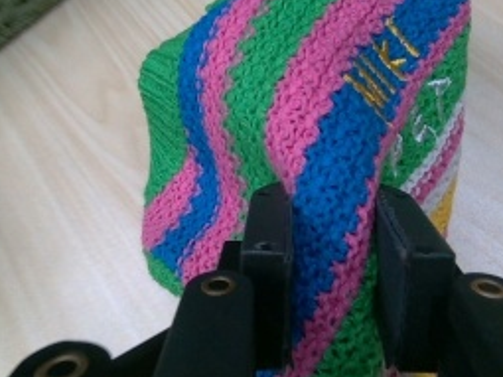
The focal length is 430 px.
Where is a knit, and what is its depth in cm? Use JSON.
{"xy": [302, 91], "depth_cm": 9.9}
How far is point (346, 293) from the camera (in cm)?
8.7
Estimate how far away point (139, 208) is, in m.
0.23
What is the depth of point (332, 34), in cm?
10.5
